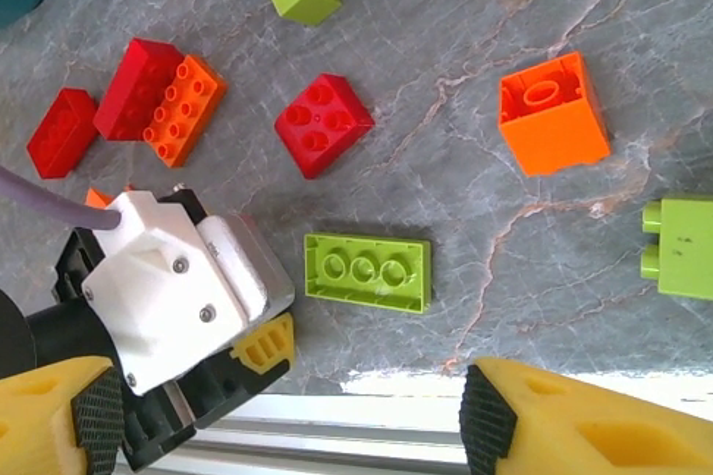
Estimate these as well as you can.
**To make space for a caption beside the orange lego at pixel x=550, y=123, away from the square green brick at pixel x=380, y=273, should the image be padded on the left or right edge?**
right

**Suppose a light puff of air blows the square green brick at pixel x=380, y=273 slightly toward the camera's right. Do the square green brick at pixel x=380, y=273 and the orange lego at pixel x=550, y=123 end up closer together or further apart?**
closer together

